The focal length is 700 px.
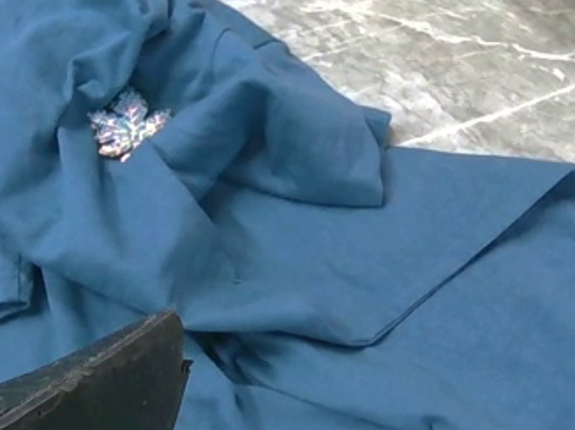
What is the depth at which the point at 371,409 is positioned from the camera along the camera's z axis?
30.6 centimetres

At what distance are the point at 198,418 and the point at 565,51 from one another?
30.2 centimetres

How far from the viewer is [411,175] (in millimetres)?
380

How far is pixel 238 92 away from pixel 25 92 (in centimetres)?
10.2

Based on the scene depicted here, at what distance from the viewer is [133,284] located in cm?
32.0

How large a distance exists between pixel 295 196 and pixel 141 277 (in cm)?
9.9

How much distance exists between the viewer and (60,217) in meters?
0.341

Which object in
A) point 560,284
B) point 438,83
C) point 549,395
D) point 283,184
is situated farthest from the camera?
point 438,83

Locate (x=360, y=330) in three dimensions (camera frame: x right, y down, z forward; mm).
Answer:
(37, 58, 346)

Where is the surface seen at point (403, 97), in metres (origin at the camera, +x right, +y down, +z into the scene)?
(0.069, -0.070, 0.411)

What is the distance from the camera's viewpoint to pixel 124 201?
346mm

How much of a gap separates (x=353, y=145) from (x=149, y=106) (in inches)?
4.38

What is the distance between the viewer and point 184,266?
0.328 metres

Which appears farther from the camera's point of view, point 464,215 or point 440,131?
point 440,131

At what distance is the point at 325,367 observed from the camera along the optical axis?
0.319m

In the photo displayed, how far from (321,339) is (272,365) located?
0.085 feet

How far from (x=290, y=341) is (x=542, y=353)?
12.7cm

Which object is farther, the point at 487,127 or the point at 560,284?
the point at 487,127

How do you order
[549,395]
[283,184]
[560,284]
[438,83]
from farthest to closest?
1. [438,83]
2. [283,184]
3. [560,284]
4. [549,395]

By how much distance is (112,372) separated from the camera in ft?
0.389

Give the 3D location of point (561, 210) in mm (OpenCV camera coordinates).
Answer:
(150, -3, 363)

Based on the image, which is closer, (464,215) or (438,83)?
(464,215)

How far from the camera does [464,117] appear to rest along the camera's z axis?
0.402 metres
